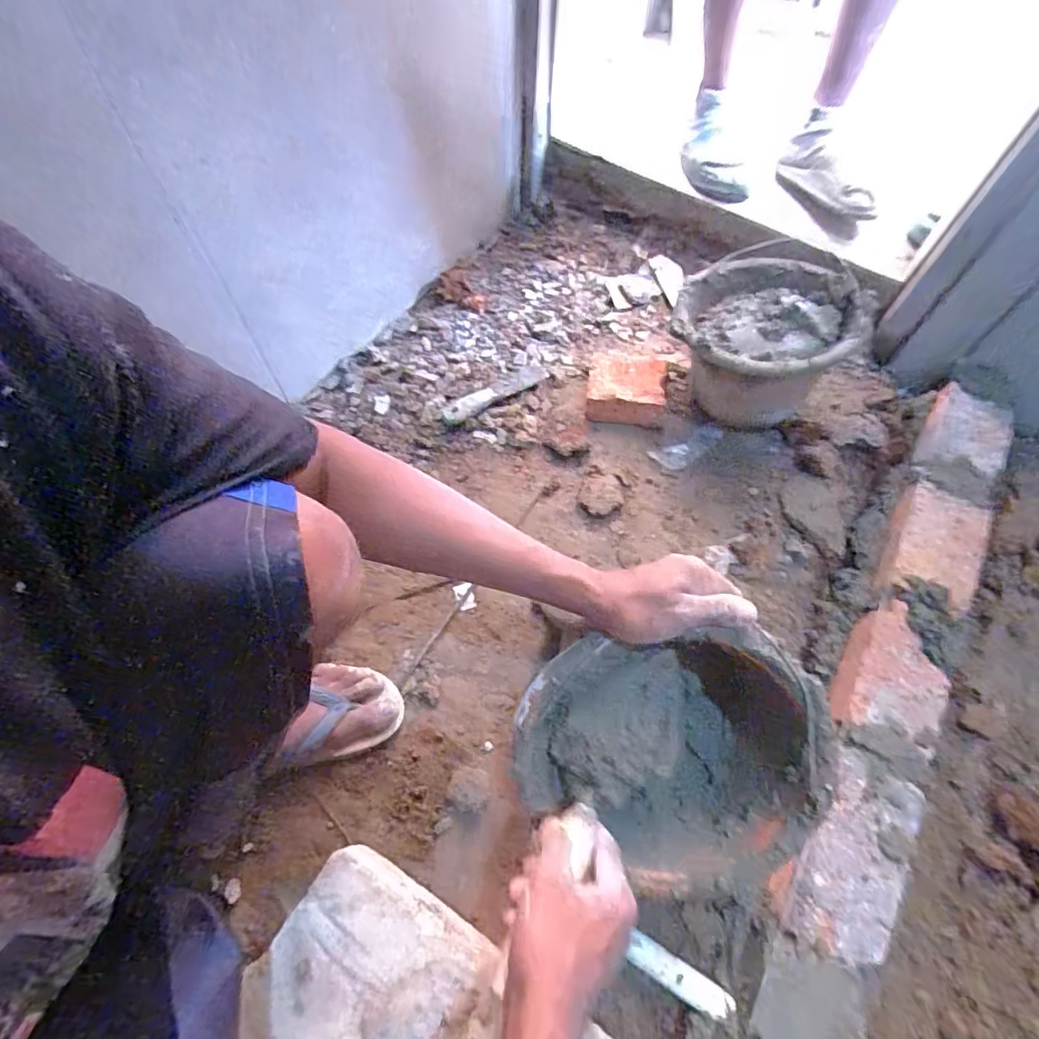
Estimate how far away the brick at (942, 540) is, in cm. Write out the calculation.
Edge pixels: (926, 481), (885, 588)
True size ≈ 15.7 cm
Size in pixels = √((926 − 885)² + (588 − 481)²) = 115 px
Focal length ≈ 520 px
Distance from the camera = focal length × true size / size in pixels = 520 × 15.7 / 115 = 71.0 cm
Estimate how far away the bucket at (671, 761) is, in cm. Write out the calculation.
Edge pixels: (512, 761), (832, 761)
True size ≈ 29.1 cm
Size in pixels = 832 − 512 = 320 px
Distance from the camera = focal length × true size / size in pixels = 520 × 29.1 / 320 = 47.3 cm
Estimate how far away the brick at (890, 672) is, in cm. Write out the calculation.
Edge pixels: (895, 599), (895, 731)
True size ≈ 15.9 cm
Size in pixels = 731 − 599 = 132 px
Distance from the camera = focal length × true size / size in pixels = 520 × 15.9 / 132 = 62.6 cm
